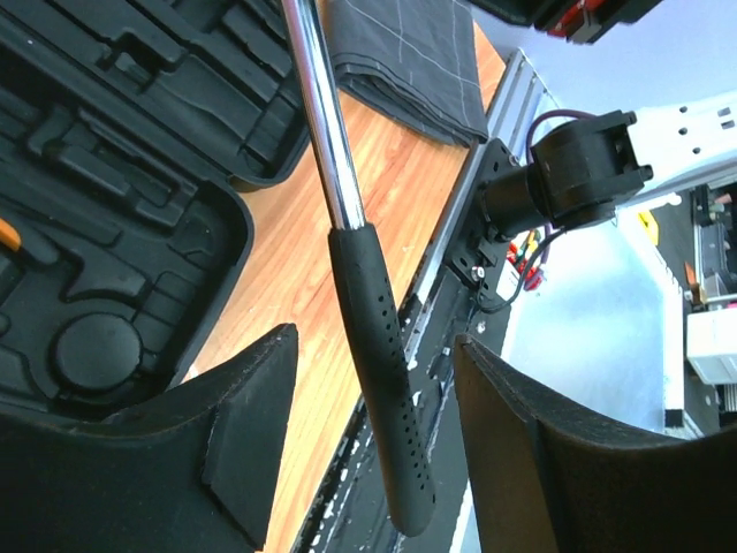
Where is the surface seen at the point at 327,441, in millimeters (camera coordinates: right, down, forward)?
(-32, 106, 294)

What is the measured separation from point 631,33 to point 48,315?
2.291 ft

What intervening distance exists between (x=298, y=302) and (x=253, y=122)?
122 mm

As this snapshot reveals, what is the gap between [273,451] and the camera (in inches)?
4.37

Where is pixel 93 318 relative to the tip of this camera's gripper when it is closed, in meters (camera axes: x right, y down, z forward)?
(-0.131, -0.001, 0.058)

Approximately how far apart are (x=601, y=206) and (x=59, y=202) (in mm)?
379

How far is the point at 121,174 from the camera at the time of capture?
222 mm

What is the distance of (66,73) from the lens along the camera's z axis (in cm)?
20.9

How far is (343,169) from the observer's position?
0.12 metres

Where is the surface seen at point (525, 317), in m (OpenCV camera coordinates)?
(0.163, 0.040, 0.487)

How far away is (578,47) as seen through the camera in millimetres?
614

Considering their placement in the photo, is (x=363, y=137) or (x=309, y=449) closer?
(x=309, y=449)

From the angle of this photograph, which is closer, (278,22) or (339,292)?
(339,292)

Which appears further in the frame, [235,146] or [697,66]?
[697,66]

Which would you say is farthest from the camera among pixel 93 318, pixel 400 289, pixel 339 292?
pixel 400 289

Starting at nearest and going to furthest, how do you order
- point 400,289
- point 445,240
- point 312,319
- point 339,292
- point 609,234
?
point 339,292
point 312,319
point 400,289
point 445,240
point 609,234

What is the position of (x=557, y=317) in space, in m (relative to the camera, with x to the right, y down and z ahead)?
(0.218, 0.044, 0.536)

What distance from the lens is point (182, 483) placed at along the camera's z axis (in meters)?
0.06

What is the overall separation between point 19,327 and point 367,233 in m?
0.17

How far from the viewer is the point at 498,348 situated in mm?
435

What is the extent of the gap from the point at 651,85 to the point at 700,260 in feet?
14.10

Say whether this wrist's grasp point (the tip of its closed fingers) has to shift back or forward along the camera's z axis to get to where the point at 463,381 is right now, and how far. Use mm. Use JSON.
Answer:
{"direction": "back", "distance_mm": 32}

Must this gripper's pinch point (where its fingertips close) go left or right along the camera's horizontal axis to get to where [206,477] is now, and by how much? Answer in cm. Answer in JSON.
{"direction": "left", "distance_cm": 2.5}

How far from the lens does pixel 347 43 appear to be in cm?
36.4

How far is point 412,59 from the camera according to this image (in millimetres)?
420

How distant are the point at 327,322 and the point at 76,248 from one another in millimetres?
157

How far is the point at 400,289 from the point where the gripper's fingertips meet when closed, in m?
0.22
